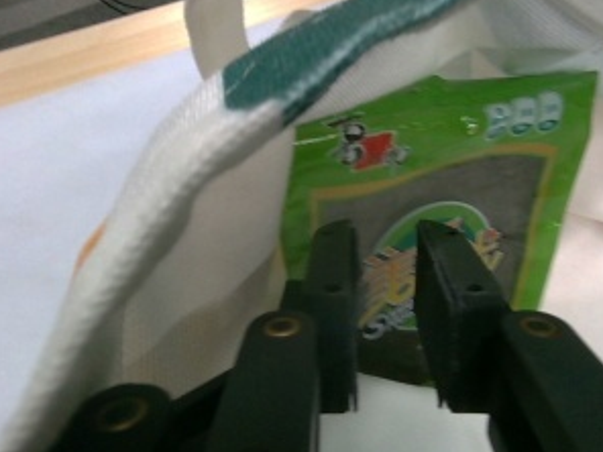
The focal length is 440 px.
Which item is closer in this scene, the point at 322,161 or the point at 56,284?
the point at 322,161

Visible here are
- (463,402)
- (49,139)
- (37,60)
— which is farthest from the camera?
(37,60)

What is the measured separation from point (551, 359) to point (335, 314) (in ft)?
0.114

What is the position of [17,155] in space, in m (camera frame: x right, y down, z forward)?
(-0.151, -0.037, 0.250)

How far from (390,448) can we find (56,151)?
0.741ft

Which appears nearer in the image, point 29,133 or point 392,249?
point 392,249

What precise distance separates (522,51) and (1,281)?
0.237 meters

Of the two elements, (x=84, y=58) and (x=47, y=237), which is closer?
(x=47, y=237)

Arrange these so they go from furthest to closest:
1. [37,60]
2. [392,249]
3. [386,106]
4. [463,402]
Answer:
[37,60], [392,249], [386,106], [463,402]

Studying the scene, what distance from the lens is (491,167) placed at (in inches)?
5.52

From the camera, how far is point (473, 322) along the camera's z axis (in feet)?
0.236

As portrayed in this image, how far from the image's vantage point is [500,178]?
14.3 cm

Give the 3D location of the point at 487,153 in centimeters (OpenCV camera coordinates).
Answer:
(6.0, -2.3, 13.7)

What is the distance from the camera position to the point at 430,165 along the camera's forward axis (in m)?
0.136

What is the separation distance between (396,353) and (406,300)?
0.026 m

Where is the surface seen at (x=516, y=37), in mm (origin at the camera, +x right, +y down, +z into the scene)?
(65, -57, 128)

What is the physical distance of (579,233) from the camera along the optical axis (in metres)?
0.218

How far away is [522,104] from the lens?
13.0 cm

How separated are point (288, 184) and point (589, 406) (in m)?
0.097

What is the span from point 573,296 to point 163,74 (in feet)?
0.861

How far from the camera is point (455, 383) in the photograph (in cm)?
7.6

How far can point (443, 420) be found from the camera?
174mm

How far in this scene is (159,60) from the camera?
0.288 m
